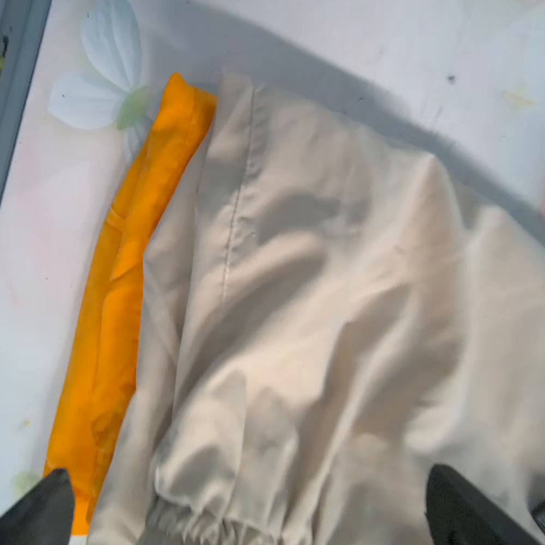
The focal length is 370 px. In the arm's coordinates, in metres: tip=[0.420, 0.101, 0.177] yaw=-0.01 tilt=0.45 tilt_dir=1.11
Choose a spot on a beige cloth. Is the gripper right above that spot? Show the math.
Beige cloth: at (368, 335)
Spot straight below the gripper: (211, 372)
Offset right in the image ~ 0.091 m
Offset up in the image ~ 0.007 m
Image right, in the arm's axes = (cos(yaw), sin(yaw)) = (cos(-0.01), sin(-0.01)) = (1.000, -0.010)
Image up, in the arm's axes = (-sin(yaw), cos(yaw)) = (0.010, 1.000)
Move = offset right * image right + offset up * image up = 0.091 * (1.000, -0.010) + 0.007 * (0.010, 1.000) = (0.091, 0.006) m
Target = tip + move = (0.420, 0.101) + (0.091, 0.006) = (0.511, 0.107) m
Length of the move = sqrt(0.091**2 + 0.006**2) = 0.091 m
Lined up (within 0.02 m)? 0.091 >= 0.02, so no
